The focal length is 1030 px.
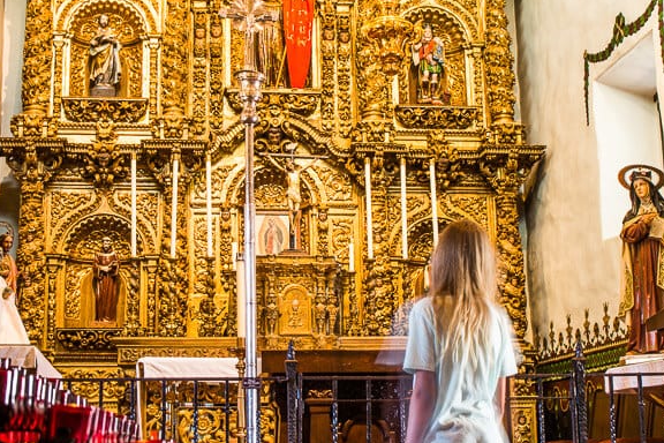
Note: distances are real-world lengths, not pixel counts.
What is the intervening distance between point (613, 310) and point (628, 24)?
3.18 meters

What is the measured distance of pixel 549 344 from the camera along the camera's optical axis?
42.6 feet

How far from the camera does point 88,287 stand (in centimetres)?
1246

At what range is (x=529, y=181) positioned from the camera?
13.9 meters

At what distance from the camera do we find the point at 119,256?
12.6 meters

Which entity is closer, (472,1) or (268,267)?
(268,267)

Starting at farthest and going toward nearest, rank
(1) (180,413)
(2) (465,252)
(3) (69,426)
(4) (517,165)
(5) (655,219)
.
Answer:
1. (4) (517,165)
2. (1) (180,413)
3. (5) (655,219)
4. (2) (465,252)
5. (3) (69,426)

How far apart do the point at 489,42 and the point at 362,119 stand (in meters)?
2.12

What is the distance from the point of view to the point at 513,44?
14.7m

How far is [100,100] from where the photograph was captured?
12.8 metres

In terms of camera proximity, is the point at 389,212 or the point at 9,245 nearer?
the point at 9,245

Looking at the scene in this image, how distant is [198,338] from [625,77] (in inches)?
228

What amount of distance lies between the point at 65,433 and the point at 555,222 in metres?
11.3

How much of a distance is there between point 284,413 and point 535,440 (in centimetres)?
561

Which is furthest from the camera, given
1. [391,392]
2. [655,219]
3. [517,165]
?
[517,165]

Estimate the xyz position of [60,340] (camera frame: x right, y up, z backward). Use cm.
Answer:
(-316, -139, -1187)

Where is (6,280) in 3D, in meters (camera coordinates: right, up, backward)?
(-3.36, -0.61, -10.47)

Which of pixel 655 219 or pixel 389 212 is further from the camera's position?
pixel 389 212

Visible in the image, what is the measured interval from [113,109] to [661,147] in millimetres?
6713

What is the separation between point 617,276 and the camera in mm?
11521

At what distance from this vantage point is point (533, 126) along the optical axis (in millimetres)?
13979

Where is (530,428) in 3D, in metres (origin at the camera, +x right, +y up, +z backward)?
(2.35, -2.45, -12.34)

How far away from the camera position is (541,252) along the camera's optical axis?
44.1ft
